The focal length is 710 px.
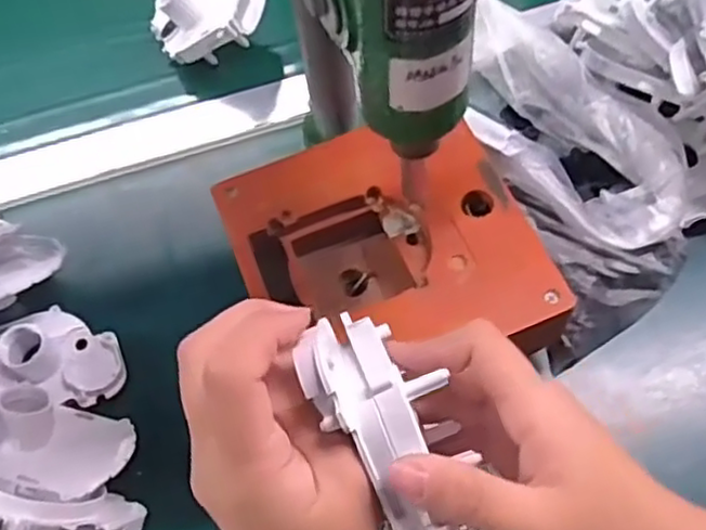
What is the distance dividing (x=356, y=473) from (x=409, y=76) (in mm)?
140

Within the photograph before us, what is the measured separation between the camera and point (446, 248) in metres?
0.381

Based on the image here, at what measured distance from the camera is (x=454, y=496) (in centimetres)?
23.1

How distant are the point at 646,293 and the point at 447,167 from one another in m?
0.141

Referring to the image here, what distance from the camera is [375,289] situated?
406 millimetres

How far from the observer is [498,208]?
38.9cm

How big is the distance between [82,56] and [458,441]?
1.086m

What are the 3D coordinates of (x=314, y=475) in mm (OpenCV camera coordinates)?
(-12, 70, 233)

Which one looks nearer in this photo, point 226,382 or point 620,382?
point 226,382

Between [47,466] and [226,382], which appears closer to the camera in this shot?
[226,382]

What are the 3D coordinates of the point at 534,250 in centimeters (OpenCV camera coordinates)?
(9.7, -0.6, 37.4)

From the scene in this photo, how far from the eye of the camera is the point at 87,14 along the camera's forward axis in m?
1.157

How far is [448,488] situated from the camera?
231mm

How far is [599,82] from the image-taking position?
0.468 m

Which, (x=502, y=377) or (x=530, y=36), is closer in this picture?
(x=502, y=377)

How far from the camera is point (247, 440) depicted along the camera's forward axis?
219 millimetres

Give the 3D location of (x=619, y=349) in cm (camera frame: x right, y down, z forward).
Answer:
(15.9, 5.1, 41.4)

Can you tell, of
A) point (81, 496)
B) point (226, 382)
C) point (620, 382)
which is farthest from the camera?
point (620, 382)

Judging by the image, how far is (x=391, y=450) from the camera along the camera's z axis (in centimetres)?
24.0

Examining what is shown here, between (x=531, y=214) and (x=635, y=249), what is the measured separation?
6.3 centimetres

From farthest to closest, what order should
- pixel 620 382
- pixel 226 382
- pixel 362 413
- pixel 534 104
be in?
pixel 534 104 > pixel 620 382 > pixel 362 413 > pixel 226 382

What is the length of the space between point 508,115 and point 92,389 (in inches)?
12.81

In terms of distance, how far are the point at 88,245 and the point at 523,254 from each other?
286mm
